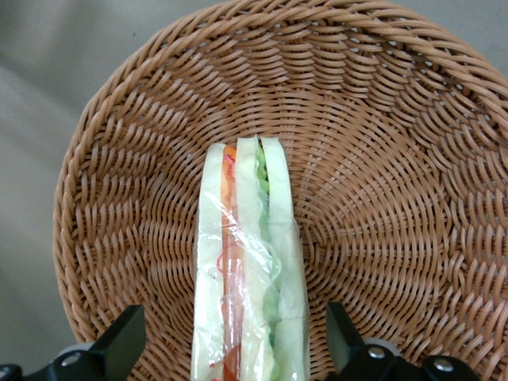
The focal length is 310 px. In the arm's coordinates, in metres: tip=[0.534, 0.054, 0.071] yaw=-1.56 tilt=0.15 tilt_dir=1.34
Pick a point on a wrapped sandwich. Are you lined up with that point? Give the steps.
Wrapped sandwich: pixel (249, 270)
Spot straight below the gripper: (233, 293)
Error right in the picture ≈ 0.012 m
Error up in the picture ≈ 0.021 m
Picture right, in the arm's axes = (cos(yaw), sin(yaw)) = (cos(-1.56), sin(-1.56)) = (0.011, -1.000)
Picture up, in the arm's axes = (-sin(yaw), cos(yaw)) = (1.000, 0.011)
Move = error right × picture right + error up × picture up = 0.012 × (0.011, -1.000) + 0.021 × (1.000, 0.011) = (0.021, -0.012) m
New position = tip + move = (0.534, 0.054) + (0.021, -0.012) = (0.555, 0.042) m
Length of the move = √(0.021² + (-0.012)²) = 0.024 m
Lined up (within 0.02 m)? 0.024 ≥ 0.02, so no
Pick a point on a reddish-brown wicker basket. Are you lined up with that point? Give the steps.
Reddish-brown wicker basket: pixel (381, 159)
Spot straight below the gripper: (233, 293)
Error right in the picture ≈ 0.088 m
Error up in the picture ≈ 0.070 m
Picture right, in the arm's axes = (cos(yaw), sin(yaw)) = (cos(-1.56), sin(-1.56)) = (0.011, -1.000)
Picture up, in the arm's axes = (-sin(yaw), cos(yaw)) = (1.000, 0.011)
Move = error right × picture right + error up × picture up = 0.088 × (0.011, -1.000) + 0.070 × (1.000, 0.011) = (0.071, -0.087) m
New position = tip + move = (0.534, 0.054) + (0.071, -0.087) = (0.605, -0.033) m
Length of the move = √(0.071² + (-0.087)²) = 0.112 m
Lined up (within 0.02 m)? 0.112 ≥ 0.02, so no
